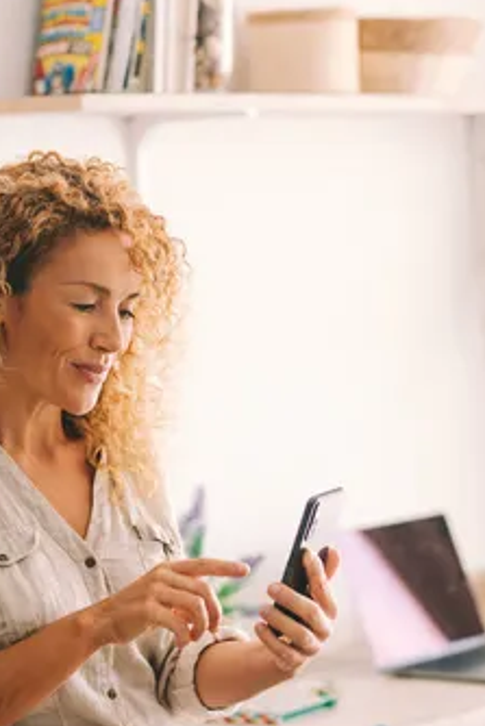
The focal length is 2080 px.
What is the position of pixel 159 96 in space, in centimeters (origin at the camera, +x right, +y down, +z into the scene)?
(-11, -35, 271)

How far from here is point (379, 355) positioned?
3439 mm

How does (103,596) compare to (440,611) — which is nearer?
(103,596)

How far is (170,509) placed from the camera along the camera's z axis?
209 centimetres

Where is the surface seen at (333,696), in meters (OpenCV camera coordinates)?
(0.13, 0.46, 2.84)

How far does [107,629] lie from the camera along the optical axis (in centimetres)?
179

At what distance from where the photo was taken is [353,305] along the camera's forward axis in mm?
3380

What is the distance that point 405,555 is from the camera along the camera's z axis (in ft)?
10.5

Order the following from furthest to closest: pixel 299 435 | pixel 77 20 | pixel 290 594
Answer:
pixel 299 435 → pixel 77 20 → pixel 290 594

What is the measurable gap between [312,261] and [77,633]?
1574 millimetres

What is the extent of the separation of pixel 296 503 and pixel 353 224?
0.47 meters

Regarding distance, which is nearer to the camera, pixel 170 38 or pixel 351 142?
pixel 170 38

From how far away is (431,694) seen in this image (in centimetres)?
290

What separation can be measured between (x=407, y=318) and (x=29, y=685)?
5.89ft

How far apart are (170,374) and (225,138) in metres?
1.02

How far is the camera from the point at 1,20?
276cm

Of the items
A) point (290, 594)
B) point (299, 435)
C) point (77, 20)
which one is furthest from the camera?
point (299, 435)

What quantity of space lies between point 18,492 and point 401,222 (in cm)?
165

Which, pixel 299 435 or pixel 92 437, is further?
pixel 299 435

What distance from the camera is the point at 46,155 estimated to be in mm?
2052

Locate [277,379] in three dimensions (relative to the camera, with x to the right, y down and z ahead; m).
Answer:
(0.05, 0.03, 3.23)

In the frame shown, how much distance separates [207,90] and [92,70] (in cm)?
19

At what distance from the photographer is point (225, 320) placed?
314 centimetres
